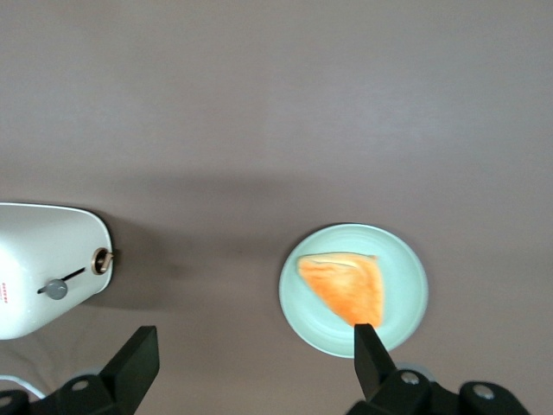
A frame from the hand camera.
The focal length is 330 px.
(1) Horizontally speaking, is the round brownish dial at (103,259) right of the tool tip? (yes/no)
Solution: No
(2) which way to nudge the arm for the toaster button at (57,290), left or right
Solution: The lateral correction needed for the toaster button at (57,290) is to the left.
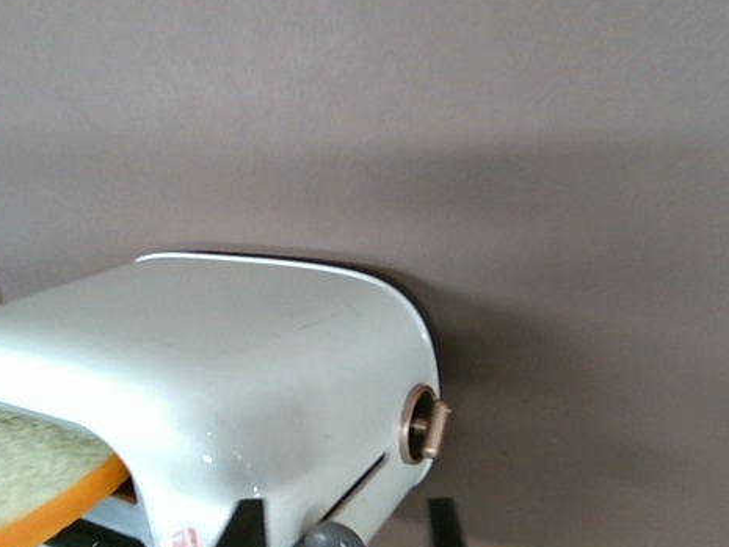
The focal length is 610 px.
(3) Horizontally speaking, is the brass-ringed dial at (422,423) right of the tool tip? (yes/no)
Solution: Yes
